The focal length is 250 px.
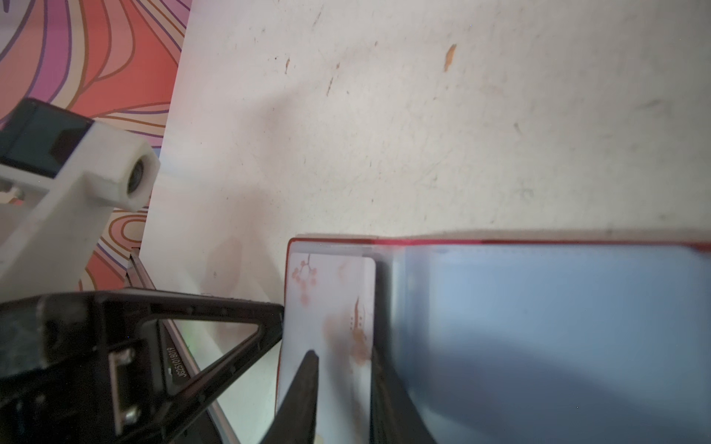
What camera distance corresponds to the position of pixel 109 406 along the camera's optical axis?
0.296 ft

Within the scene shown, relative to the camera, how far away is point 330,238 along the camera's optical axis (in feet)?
0.418

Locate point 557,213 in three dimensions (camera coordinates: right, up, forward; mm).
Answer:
(62, 2, 71)

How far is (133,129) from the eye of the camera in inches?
16.16

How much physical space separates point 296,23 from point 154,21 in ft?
1.287

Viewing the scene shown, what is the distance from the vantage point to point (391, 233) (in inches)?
4.13

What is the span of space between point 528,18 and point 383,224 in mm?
82

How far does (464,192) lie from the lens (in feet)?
0.289

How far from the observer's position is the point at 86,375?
90 mm

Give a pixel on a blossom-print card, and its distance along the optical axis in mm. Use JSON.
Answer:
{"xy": [326, 293], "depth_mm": 111}

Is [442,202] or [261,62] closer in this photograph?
[442,202]

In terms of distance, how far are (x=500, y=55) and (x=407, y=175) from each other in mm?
49

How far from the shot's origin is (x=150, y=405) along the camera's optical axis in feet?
0.332

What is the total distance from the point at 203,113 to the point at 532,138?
31.0cm

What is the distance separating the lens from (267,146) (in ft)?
0.596

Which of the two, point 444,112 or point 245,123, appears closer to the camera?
point 444,112

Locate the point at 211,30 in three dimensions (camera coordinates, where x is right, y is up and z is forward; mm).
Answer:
(-158, 220, 306)

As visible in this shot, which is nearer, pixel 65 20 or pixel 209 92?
pixel 209 92
